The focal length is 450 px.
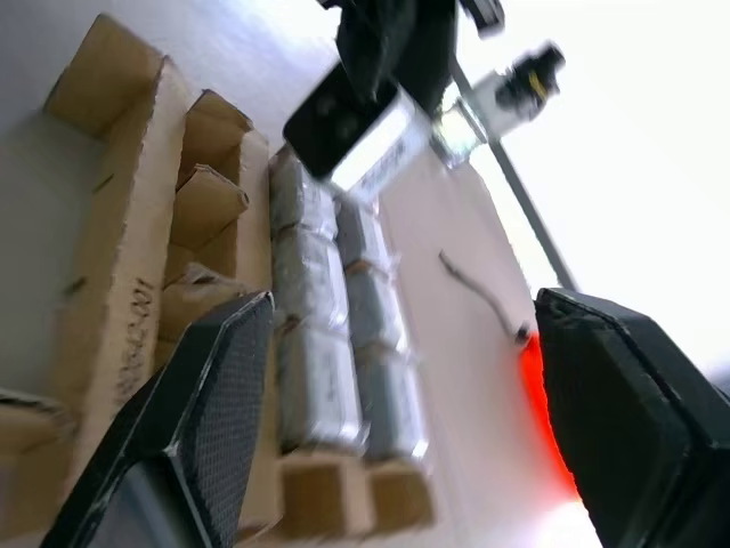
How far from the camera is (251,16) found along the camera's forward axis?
37.6cm

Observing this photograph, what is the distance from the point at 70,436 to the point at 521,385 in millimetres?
393

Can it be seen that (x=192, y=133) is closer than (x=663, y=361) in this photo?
No

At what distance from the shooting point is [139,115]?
175 millimetres

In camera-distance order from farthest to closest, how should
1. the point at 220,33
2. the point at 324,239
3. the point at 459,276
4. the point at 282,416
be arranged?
the point at 459,276, the point at 220,33, the point at 324,239, the point at 282,416

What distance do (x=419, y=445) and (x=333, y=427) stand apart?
0.049 metres

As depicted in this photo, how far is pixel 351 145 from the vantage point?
15.7 cm

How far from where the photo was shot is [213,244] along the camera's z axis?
18.9 cm

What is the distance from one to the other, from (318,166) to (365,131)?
0.075 feet

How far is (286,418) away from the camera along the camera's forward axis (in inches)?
5.88

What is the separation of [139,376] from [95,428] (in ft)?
0.058

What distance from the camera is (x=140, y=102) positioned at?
18.2 centimetres

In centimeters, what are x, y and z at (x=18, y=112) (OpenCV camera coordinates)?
(-12.6, -5.9, 16.5)

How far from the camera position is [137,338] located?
0.122 metres

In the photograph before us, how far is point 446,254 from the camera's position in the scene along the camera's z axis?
454 millimetres

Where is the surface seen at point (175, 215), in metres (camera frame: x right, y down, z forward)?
(-0.073, -0.023, 0.177)

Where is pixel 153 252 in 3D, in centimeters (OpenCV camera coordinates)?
(-6.5, -0.6, 14.1)

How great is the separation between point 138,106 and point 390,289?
0.140 metres

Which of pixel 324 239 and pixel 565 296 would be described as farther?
pixel 324 239

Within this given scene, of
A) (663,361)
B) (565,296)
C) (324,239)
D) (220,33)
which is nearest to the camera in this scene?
(663,361)

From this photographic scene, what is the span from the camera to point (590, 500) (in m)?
0.075

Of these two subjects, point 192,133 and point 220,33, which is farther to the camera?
point 220,33

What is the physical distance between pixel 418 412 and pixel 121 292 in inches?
5.08
